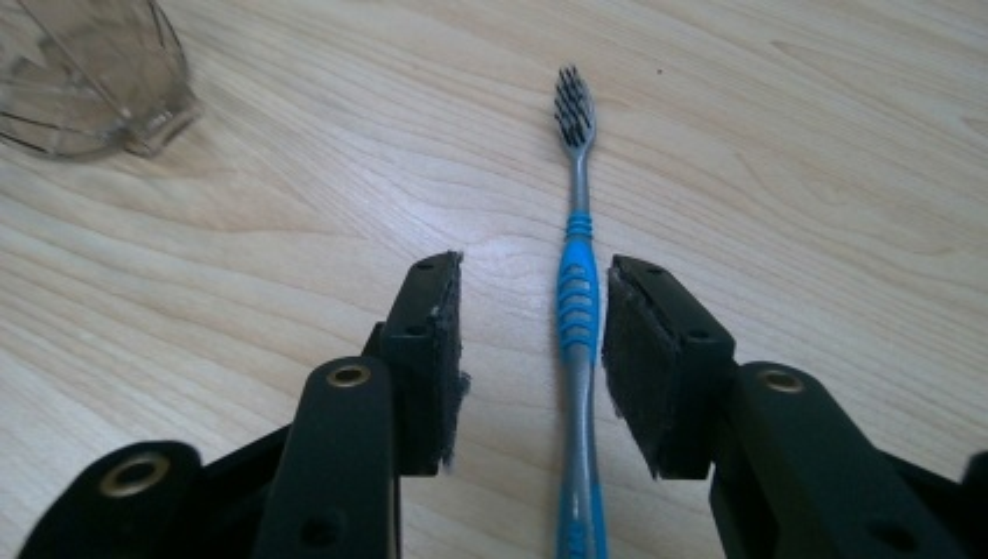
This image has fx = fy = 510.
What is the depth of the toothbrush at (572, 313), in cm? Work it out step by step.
Real size ≈ 1.3 cm
Endpoints: (555, 313), (600, 313)
Size in pixels = 600 − 555 = 45 px
Distance from the camera = focal length × real size / size in pixels = 510 × 1.3 / 45 = 14.7 cm
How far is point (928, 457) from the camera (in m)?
0.145
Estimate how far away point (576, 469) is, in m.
0.134
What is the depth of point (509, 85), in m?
0.195
